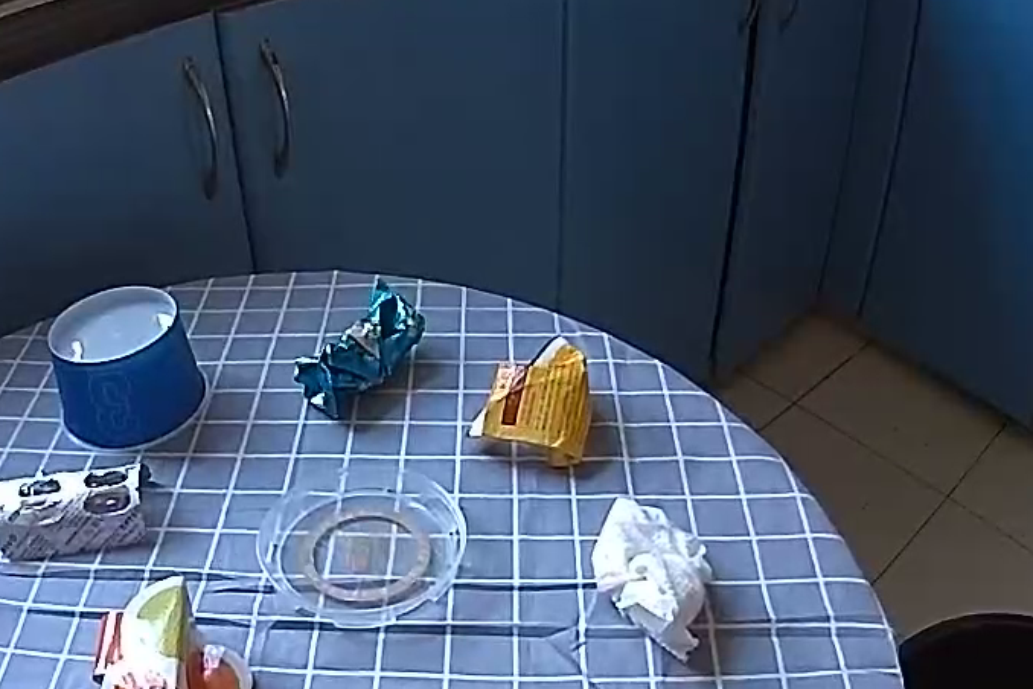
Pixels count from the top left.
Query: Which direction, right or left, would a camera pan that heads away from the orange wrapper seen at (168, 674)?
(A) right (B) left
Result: (A)
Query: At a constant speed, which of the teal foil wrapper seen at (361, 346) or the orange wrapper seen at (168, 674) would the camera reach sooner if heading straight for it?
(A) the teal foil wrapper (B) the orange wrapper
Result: (B)
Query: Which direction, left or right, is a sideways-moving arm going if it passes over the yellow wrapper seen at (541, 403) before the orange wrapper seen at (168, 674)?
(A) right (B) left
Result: (B)
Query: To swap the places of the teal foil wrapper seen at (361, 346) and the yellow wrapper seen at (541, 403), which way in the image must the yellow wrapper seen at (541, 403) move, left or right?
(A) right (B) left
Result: (B)
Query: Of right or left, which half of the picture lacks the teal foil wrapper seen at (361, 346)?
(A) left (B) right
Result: (B)
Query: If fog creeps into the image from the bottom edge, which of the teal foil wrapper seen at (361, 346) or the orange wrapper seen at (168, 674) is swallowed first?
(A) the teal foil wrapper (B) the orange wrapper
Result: (B)
